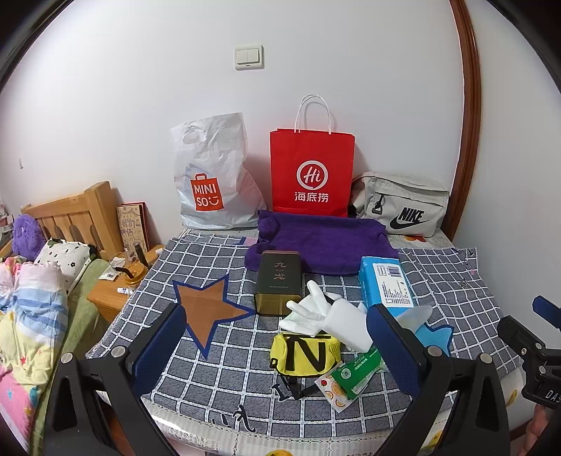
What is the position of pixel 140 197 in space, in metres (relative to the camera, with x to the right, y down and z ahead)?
(-0.571, -0.194, 0.759)

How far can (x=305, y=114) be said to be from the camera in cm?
57.0

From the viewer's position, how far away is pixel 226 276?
460 millimetres

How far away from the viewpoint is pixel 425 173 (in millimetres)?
620

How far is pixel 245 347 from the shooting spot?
0.316 m

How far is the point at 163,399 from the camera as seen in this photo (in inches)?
8.73

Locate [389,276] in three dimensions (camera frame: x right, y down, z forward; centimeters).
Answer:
(21.5, 6.3, 37.1)

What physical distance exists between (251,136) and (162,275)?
0.482 metres

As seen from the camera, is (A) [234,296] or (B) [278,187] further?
(B) [278,187]

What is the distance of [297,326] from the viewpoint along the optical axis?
11.85 inches

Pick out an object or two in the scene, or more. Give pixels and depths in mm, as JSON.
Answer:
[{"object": "dark tin", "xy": [279, 281], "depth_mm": 364}, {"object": "blue tissue pack", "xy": [386, 284], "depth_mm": 354}, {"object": "red bag", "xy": [312, 172], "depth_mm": 554}, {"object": "checked cloth", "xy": [224, 379], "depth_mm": 270}, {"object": "yellow pouch", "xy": [305, 354], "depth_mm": 293}]

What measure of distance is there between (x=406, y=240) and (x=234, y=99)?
68.7 cm

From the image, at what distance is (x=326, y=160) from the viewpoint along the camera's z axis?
1.745ft

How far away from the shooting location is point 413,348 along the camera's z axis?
65 millimetres

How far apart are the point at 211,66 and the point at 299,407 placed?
0.861 m

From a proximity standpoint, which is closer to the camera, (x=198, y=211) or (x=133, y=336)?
(x=133, y=336)

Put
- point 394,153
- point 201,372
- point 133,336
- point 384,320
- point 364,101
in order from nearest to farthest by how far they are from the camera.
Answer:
point 384,320 < point 201,372 < point 133,336 < point 364,101 < point 394,153

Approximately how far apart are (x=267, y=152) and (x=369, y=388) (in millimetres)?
666
